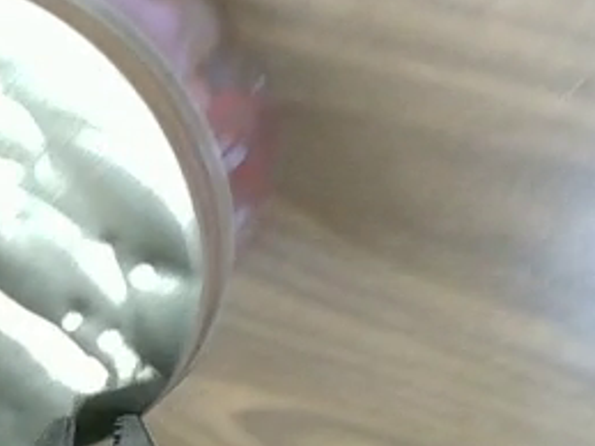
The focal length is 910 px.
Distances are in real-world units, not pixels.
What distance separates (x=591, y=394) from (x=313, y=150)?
0.255 feet

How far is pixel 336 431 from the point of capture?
0.702ft

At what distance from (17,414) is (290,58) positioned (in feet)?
0.29

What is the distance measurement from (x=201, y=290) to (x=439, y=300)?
79 mm

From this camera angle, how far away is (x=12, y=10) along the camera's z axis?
122 mm

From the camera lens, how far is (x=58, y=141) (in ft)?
0.42

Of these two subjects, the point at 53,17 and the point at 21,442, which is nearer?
the point at 53,17

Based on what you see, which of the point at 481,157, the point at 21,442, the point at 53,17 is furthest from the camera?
the point at 481,157

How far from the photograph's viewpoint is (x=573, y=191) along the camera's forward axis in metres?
0.18

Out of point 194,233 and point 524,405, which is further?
point 524,405

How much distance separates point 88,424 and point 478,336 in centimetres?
9.2

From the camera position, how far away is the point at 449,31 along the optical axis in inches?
7.02

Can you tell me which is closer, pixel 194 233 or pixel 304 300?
pixel 194 233

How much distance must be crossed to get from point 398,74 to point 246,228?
1.77 inches

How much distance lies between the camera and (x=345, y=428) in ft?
0.70

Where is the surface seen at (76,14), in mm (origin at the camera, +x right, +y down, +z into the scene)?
(-31, -29, 125)

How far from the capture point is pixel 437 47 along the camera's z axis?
17.9cm

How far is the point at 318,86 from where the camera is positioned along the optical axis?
0.609ft

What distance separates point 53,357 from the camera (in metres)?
0.14

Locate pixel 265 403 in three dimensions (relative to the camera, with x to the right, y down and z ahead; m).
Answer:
(-0.008, 0.043, 0.215)

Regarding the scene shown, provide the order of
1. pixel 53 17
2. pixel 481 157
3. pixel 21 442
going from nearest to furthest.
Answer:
pixel 53 17
pixel 21 442
pixel 481 157

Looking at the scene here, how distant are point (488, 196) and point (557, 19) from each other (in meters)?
0.04

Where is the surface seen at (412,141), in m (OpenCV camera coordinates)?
(0.022, -0.016, 0.187)
